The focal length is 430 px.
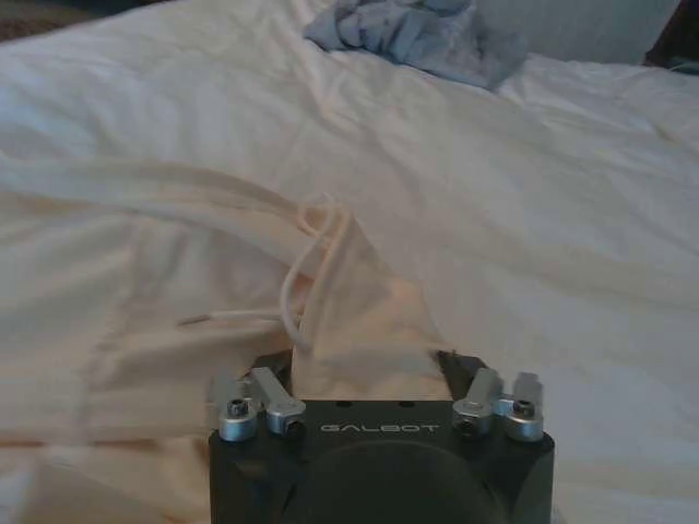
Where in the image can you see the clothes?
[355, 317]

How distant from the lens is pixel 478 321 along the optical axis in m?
0.330

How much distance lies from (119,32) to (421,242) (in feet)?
1.881

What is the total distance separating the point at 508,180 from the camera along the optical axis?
1.692ft

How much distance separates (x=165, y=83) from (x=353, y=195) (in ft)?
0.966

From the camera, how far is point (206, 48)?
660 millimetres

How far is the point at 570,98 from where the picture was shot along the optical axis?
91.0cm

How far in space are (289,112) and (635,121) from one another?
0.748m

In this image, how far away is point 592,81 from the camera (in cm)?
118.5

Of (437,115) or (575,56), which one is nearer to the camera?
(437,115)

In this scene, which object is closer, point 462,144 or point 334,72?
point 462,144

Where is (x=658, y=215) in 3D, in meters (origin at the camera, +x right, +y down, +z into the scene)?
(0.381, -0.060, 0.516)

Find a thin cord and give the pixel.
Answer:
(286, 299)

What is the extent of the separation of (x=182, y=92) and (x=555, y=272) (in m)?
0.465

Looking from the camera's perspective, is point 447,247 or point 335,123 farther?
point 335,123

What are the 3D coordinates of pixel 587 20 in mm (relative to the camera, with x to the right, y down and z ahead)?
(1613, -1631, 2824)

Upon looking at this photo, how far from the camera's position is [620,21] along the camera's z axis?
2.795 meters

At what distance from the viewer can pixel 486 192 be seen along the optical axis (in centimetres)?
48.7

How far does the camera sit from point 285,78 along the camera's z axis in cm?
62.4
